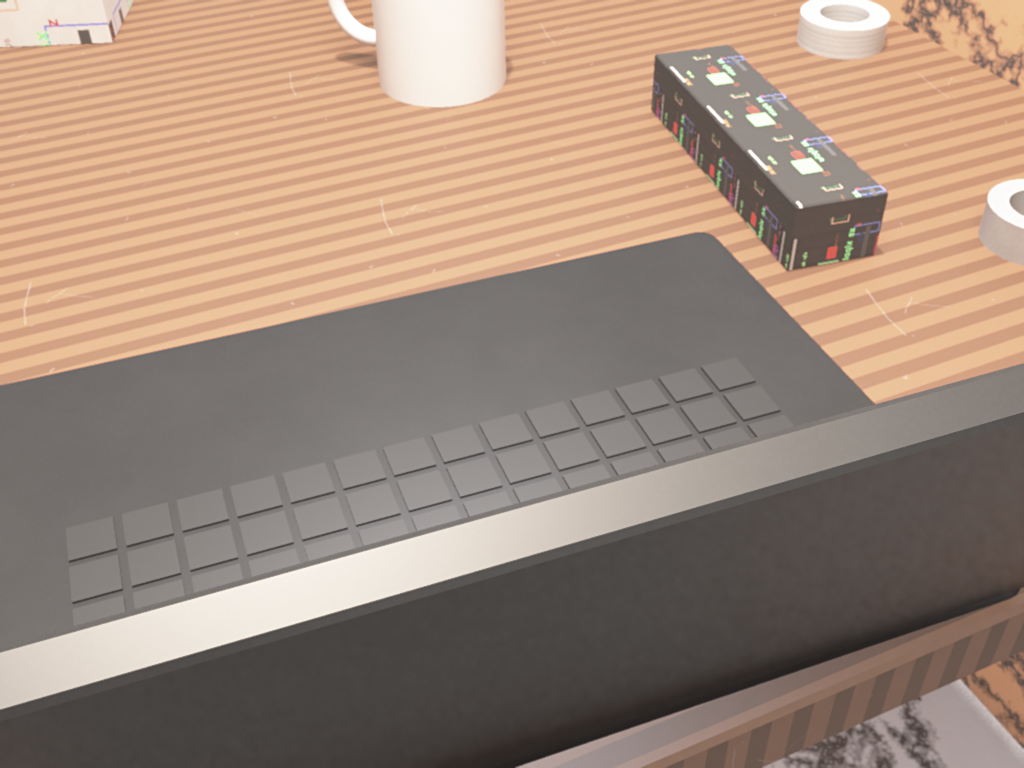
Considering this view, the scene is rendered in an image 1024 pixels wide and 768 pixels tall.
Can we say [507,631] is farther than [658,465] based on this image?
Yes

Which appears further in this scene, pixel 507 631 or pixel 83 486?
pixel 83 486

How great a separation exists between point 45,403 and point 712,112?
0.350 meters

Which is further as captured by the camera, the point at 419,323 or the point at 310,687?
the point at 419,323

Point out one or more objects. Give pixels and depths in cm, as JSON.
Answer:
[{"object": "box", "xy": [768, 158], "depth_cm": 54.2}]

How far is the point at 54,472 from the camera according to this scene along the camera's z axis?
41.5 centimetres

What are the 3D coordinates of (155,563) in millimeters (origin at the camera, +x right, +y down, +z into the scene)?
(-120, 60, 379)

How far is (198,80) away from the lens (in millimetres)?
703

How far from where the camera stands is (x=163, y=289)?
527 millimetres

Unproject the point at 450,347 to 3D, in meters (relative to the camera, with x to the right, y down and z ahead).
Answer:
(-0.026, -0.015, 0.469)

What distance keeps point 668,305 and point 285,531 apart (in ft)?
0.646

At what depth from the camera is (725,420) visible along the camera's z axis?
1.411 ft

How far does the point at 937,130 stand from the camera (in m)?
0.636

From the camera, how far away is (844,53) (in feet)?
2.327

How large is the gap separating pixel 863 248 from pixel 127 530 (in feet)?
1.152

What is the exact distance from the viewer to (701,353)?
1.521 ft

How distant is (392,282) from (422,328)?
0.186 ft

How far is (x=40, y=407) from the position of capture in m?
0.444
